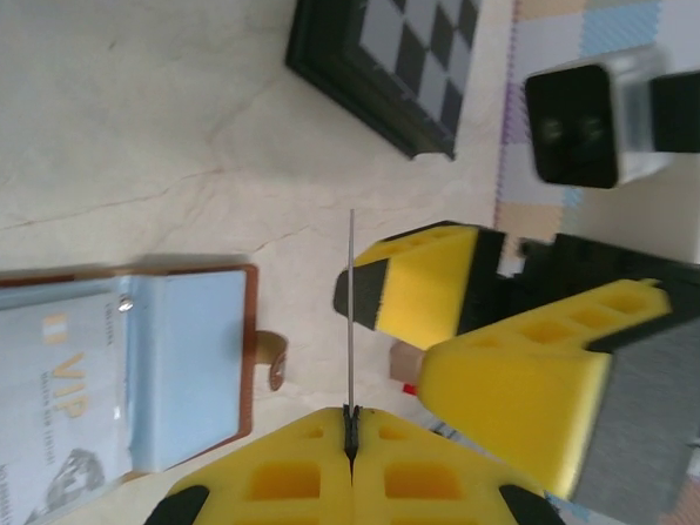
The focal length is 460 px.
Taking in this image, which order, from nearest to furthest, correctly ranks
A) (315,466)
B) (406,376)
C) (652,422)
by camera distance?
1. (315,466)
2. (652,422)
3. (406,376)

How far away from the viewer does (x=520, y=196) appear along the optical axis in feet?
2.267

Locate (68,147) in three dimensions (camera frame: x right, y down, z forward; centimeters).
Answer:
(-11.3, -4.6, 18.3)

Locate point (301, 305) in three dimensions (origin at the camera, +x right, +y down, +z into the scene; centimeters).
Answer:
(-3.4, 3.0, 32.0)

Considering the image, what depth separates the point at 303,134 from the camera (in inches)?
11.72

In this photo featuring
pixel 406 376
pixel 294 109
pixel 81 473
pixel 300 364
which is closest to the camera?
pixel 81 473

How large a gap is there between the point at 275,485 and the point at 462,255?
0.430ft

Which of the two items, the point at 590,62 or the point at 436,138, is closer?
the point at 590,62

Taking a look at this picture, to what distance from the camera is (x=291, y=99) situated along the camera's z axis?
28.5 centimetres

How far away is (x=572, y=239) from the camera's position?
16.7cm

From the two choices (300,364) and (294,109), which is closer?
(294,109)

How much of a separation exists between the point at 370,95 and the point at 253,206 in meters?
0.108

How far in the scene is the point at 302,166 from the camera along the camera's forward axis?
0.990 ft

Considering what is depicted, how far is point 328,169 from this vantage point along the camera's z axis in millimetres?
324

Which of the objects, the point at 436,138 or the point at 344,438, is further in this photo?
the point at 436,138

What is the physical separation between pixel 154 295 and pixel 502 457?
16.8cm

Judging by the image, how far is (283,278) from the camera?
301 mm

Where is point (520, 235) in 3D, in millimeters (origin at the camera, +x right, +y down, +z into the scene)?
(258, -41, 695)

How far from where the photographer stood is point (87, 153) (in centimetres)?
19.0

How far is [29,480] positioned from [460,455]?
18.5cm

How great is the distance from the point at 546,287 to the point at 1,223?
206mm

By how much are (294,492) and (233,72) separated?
0.229m

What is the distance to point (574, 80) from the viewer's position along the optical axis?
0.485ft
